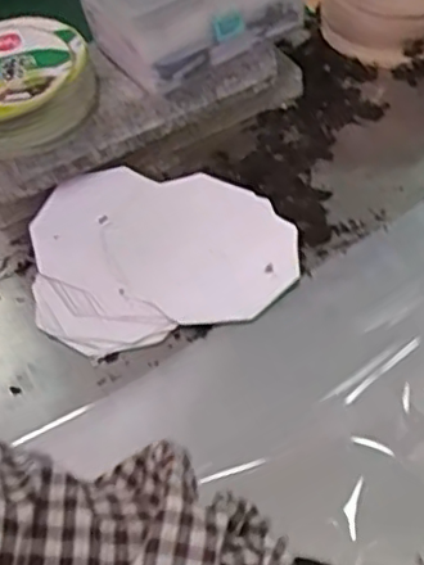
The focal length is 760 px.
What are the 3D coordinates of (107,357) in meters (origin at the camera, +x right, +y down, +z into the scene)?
(-0.083, 0.061, 0.611)

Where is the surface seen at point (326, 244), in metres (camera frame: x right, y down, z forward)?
(0.100, -0.031, 0.658)

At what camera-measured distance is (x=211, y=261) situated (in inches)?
25.25

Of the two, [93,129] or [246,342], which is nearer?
[246,342]

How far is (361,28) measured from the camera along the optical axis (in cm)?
78.9

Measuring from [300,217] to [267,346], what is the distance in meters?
0.143

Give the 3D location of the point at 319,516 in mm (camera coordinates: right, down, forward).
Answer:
(66, 143, 447)

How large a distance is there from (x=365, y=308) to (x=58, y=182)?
30.6cm

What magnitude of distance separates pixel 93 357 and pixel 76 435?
0.073 meters

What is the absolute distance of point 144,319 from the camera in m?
0.630

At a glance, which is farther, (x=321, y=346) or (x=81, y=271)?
(x=81, y=271)

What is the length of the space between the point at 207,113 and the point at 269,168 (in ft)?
0.265

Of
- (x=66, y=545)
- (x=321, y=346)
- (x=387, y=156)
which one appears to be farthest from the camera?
(x=387, y=156)

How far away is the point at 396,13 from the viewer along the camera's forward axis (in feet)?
2.537

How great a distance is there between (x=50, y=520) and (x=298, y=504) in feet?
0.633

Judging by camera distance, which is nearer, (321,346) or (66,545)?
(66,545)

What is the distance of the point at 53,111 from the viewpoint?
2.136 ft

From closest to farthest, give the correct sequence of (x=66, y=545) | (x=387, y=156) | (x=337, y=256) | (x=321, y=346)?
(x=66, y=545)
(x=321, y=346)
(x=337, y=256)
(x=387, y=156)

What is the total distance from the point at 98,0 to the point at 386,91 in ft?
0.947

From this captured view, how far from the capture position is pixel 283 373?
0.577 metres

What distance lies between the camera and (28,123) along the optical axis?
65.2cm

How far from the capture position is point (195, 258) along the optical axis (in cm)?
64.8

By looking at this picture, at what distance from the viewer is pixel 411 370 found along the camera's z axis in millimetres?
440
